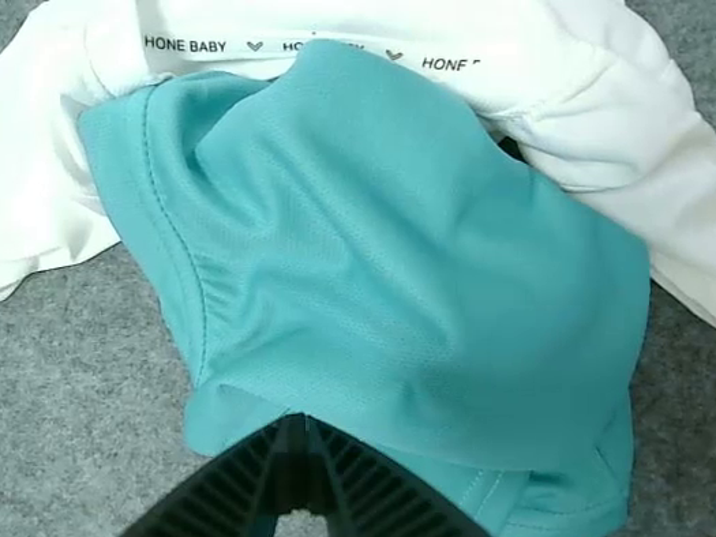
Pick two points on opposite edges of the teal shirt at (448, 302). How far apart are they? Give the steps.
Real span ≈ 18.1 cm
Opposite edges: (102, 196), (636, 360)
Span in pixels = √((636 − 102)² + (360 − 196)²) = 559 px
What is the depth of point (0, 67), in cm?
22.4
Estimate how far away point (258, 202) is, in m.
0.178
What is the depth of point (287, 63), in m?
0.205
